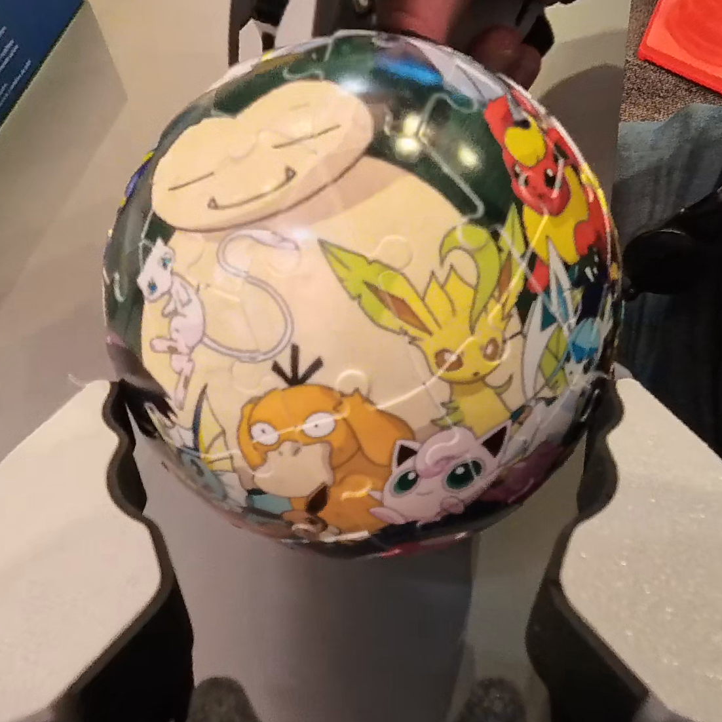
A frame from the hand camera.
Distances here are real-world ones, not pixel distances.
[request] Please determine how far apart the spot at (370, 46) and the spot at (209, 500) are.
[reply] 94mm.
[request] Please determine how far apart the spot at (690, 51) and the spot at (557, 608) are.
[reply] 1659mm.
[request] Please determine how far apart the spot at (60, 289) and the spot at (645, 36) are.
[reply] 1556mm.
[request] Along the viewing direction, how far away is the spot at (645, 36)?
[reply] 1339mm.
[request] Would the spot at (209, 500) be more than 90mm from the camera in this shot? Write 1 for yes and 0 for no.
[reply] 1
